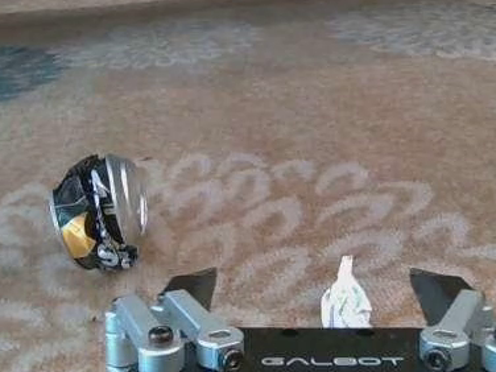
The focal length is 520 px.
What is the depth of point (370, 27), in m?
0.87
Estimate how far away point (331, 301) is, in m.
0.27
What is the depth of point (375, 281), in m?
0.29
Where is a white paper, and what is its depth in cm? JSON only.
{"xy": [346, 306], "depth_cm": 26.3}
